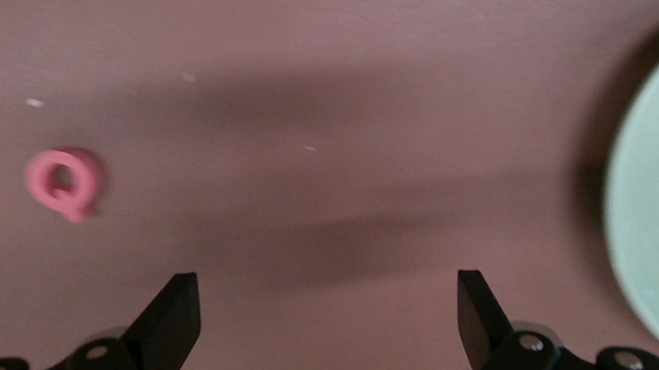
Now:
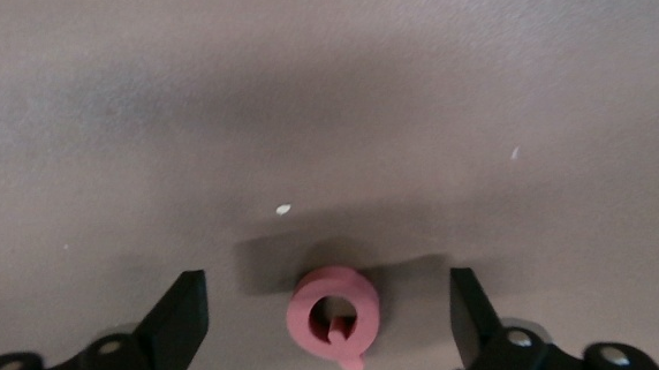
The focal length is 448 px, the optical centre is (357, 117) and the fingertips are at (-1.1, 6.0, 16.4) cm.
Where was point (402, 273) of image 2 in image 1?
[122, 162]
